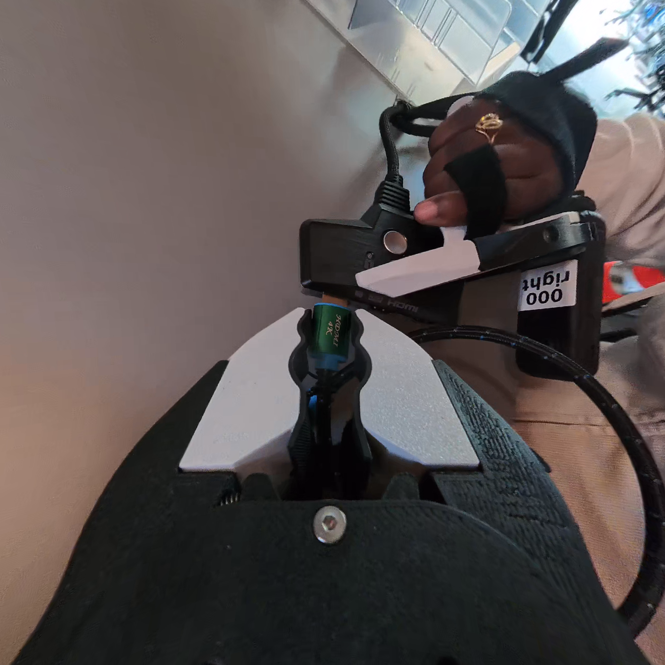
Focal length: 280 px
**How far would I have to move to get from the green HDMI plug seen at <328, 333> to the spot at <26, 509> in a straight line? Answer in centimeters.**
14.1 cm

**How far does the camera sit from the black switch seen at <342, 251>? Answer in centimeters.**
14.2 cm

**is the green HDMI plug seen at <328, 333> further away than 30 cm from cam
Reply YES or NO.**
NO

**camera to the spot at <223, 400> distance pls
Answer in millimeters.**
79 mm

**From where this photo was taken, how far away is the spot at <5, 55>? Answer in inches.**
6.6 in

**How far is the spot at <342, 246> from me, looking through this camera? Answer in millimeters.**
143 mm

